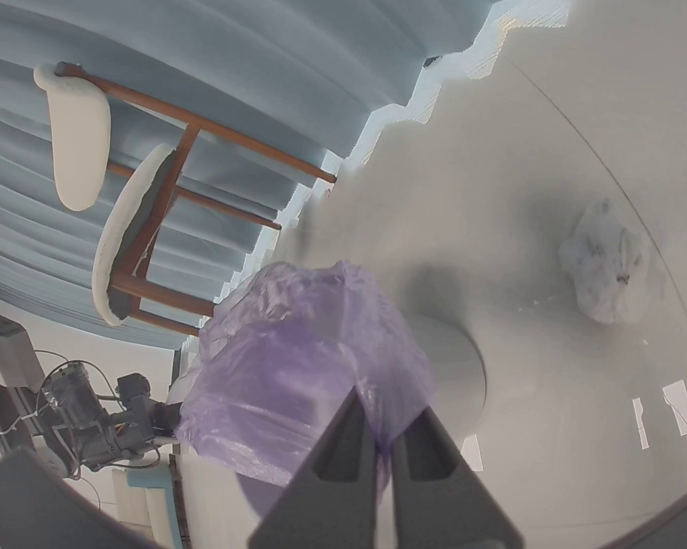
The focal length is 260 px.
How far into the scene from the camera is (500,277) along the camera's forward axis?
290mm

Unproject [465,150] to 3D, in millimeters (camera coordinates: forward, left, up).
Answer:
(370, -194, 202)

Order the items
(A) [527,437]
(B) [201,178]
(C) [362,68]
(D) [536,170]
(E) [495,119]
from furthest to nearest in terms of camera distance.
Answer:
(B) [201,178] > (C) [362,68] > (E) [495,119] > (D) [536,170] > (A) [527,437]

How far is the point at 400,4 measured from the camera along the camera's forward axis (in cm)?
32.0

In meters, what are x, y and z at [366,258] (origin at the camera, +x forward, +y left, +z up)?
(0.518, -0.045, 0.031)

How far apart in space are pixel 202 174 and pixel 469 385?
0.855 metres

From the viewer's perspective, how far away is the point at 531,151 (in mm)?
275

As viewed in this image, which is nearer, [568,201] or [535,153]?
[568,201]

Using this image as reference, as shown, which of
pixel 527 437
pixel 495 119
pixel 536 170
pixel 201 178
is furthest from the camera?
pixel 201 178

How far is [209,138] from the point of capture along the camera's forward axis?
0.579 m

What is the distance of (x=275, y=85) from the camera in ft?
1.588

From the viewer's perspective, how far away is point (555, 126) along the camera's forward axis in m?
0.246

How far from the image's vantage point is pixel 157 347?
10.005 feet

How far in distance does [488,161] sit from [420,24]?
313 millimetres

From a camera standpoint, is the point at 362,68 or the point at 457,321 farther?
the point at 362,68

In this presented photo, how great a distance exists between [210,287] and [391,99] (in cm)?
129.3

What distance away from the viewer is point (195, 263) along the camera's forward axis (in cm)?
113.6

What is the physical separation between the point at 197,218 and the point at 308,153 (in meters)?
0.488

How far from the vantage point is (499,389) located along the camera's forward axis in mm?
262

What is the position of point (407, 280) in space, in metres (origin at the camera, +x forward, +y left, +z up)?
(0.418, -0.103, -0.010)

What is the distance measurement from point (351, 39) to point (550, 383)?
1.979 ft

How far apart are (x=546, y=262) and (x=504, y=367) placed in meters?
0.133

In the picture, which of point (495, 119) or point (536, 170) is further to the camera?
point (495, 119)
